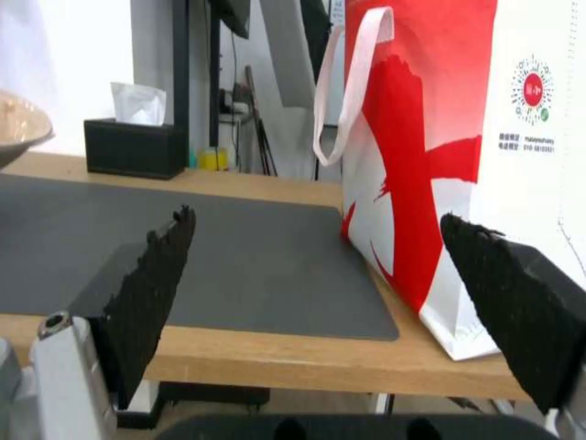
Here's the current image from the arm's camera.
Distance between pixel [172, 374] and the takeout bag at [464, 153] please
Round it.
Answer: 30 centimeters
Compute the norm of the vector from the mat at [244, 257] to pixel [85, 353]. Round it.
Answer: 35 centimeters
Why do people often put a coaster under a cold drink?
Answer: To protect the table from moisture
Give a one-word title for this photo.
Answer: Tabletop
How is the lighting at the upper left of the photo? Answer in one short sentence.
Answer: It is very bright, with the white wall looking washed out.
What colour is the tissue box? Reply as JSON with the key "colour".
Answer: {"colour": "black"}
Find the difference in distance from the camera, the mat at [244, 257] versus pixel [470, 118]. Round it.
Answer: 16 centimeters
